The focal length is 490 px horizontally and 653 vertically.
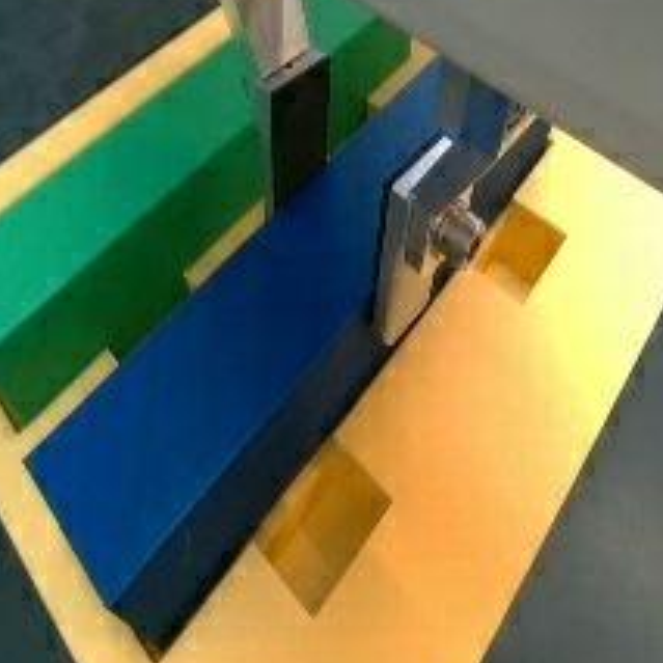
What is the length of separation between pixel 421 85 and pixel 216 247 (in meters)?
0.09

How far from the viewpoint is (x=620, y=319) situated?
0.538 feet

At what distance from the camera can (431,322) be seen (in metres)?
0.16

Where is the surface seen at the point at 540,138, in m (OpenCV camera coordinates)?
(0.079, -0.055, 0.189)

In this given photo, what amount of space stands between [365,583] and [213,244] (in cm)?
10.6

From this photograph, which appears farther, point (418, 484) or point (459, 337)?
point (459, 337)

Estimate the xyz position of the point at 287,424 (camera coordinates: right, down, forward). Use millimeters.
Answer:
(-11, 18, 122)

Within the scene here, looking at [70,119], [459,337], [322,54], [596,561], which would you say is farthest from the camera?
[70,119]

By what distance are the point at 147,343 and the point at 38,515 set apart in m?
0.06

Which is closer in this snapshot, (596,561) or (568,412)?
(568,412)

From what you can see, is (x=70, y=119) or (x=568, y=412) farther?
(x=70, y=119)

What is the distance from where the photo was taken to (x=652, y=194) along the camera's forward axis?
0.19 metres

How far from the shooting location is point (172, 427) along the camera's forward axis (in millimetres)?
111

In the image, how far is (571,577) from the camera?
7.03 inches

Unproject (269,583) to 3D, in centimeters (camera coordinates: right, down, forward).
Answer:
(-1.6, 5.0, 12.6)

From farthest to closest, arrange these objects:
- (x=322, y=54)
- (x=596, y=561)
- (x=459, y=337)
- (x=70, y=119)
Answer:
(x=70, y=119) → (x=596, y=561) → (x=459, y=337) → (x=322, y=54)

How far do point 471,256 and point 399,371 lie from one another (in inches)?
2.01

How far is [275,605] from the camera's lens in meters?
0.12

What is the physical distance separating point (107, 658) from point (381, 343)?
0.10m

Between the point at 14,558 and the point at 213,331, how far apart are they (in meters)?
0.13

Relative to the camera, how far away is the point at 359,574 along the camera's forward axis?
12.7cm

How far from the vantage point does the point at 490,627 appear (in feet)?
0.40

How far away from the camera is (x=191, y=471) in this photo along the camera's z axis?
0.348ft
